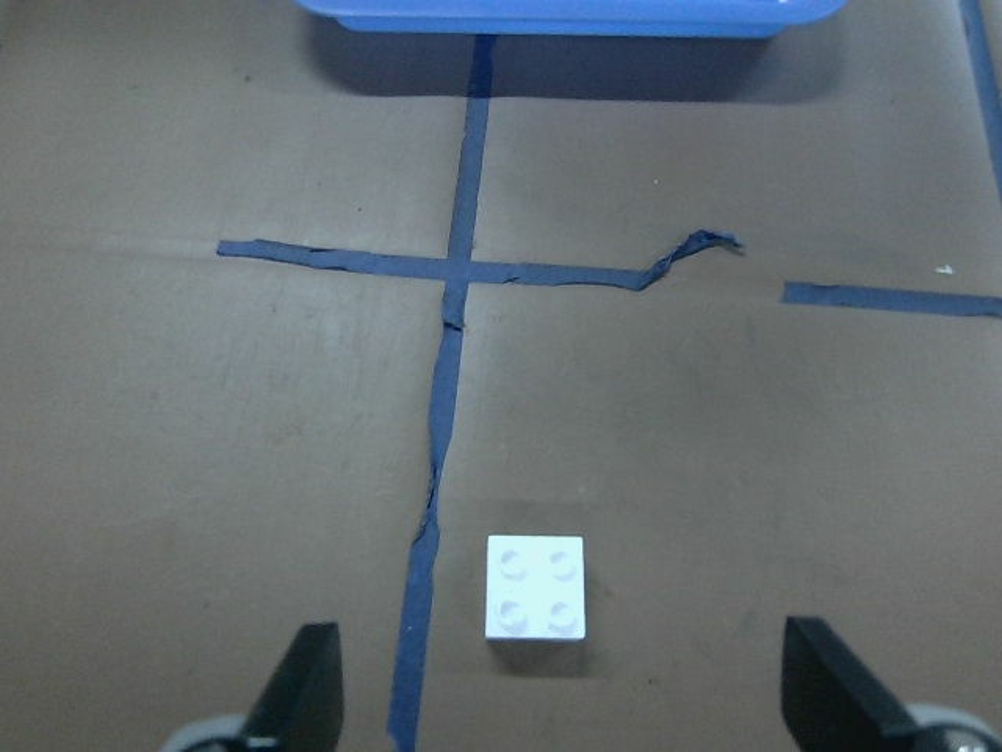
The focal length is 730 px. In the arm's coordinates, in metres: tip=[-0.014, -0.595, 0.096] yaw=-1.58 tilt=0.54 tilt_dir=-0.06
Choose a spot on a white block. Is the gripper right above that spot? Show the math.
White block: pixel (534, 571)
Going straight down, the gripper lands at: (534, 662)
Offset right in the image ≈ 0.000 m
Offset up in the image ≈ 0.027 m
Image right, in the arm's axes = (cos(yaw), sin(yaw)) = (cos(-1.58), sin(-1.58)) = (-0.009, -1.000)
Image up, in the arm's axes = (-sin(yaw), cos(yaw)) = (1.000, -0.009)
Move = offset right * image right + offset up * image up = 0.000 * (-0.009, -1.000) + 0.027 * (1.000, -0.009) = (0.027, 0.000) m
New position = tip + move = (-0.014, -0.595) + (0.027, 0.000) = (0.013, -0.595) m
Length of the move = sqrt(0.027^2 + 0.000^2) = 0.027 m
Lined up (within 0.02 m)? 0.027 >= 0.02, so no
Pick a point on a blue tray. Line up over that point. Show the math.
Blue tray: pixel (603, 24)
Going straight down, the gripper lands at: (534, 662)
Offset right in the image ≈ 0.038 m
Offset up in the image ≈ 0.261 m
Image right, in the arm's axes = (cos(yaw), sin(yaw)) = (cos(-1.58), sin(-1.58)) = (-0.009, -1.000)
Image up, in the arm's axes = (-sin(yaw), cos(yaw)) = (1.000, -0.009)
Move = offset right * image right + offset up * image up = 0.038 * (-0.009, -1.000) + 0.261 * (1.000, -0.009) = (0.261, -0.040) m
New position = tip + move = (-0.014, -0.595) + (0.261, -0.040) = (0.247, -0.635) m
Length of the move = sqrt(0.261^2 + (-0.040)^2) = 0.264 m
Lined up before the move (within 0.02 m)? 0.264 >= 0.02, so no
